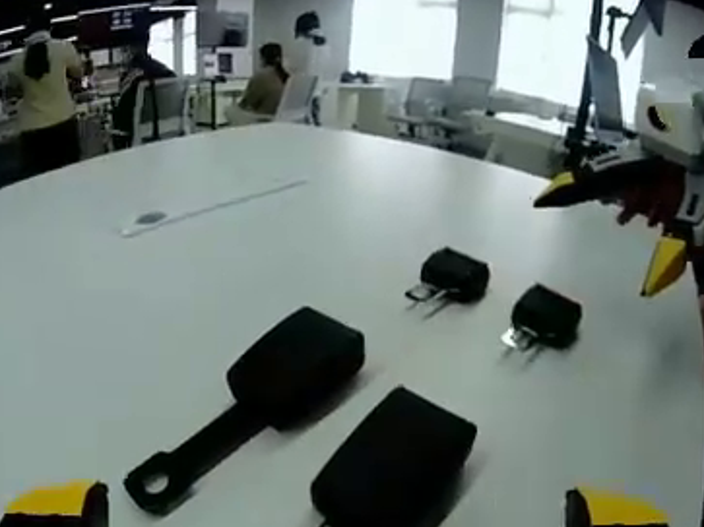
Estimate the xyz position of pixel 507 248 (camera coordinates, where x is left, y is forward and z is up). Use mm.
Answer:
(-173, 435, 18)

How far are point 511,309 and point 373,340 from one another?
129 mm

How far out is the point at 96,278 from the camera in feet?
1.11

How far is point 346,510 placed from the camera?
15.0 centimetres

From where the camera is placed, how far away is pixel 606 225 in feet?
1.79

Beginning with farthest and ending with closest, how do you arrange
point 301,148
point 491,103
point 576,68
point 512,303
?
point 491,103, point 576,68, point 301,148, point 512,303

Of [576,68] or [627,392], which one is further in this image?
[576,68]

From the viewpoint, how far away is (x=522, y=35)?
12.163 ft

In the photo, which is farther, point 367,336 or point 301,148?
point 301,148

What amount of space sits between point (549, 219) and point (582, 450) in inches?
15.99

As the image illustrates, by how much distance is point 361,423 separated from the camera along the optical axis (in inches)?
7.23

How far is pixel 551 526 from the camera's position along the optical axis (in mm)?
156

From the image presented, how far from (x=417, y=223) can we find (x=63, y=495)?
446 millimetres

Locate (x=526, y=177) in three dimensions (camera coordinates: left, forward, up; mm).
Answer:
(-341, 742, 172)

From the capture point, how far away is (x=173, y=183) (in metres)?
0.60

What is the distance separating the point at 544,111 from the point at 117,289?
4424 millimetres

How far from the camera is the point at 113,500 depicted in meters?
0.15

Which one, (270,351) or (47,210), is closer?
(270,351)

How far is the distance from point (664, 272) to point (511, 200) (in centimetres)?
38.5

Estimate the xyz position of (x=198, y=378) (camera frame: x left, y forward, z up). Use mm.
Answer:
(96, 239, -72)

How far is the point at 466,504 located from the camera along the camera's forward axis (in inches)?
6.74

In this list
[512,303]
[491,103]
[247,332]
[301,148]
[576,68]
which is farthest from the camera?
[491,103]

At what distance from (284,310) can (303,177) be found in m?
0.36
